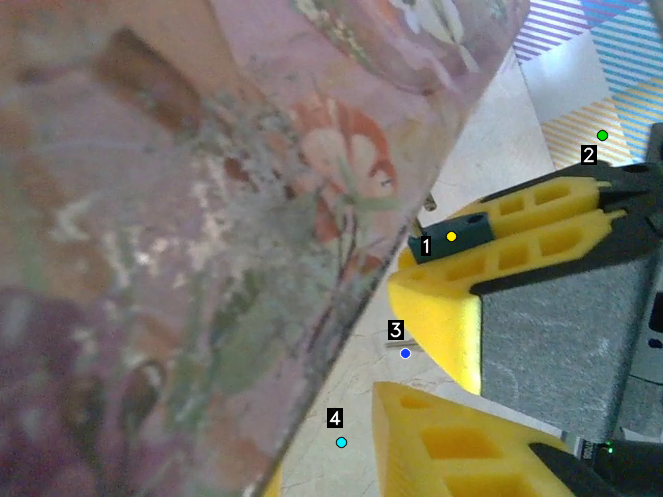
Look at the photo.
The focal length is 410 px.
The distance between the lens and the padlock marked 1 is 0.117 m.
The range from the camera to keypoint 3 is 0.197 m.
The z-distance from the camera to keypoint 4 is 0.155 m.
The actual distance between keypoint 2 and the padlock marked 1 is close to 0.562 m.
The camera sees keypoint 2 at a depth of 0.541 m.
